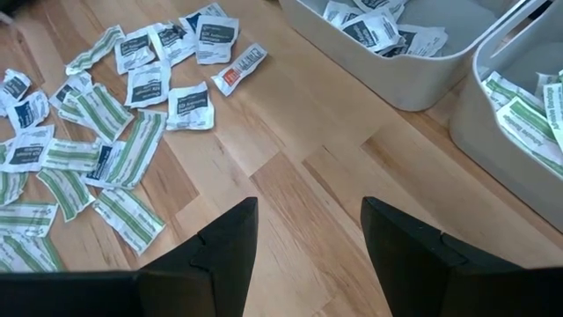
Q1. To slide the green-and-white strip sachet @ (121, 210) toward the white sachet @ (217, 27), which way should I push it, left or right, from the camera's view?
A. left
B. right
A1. B

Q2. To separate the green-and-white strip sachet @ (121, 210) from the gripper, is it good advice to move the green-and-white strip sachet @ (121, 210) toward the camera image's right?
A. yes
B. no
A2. B

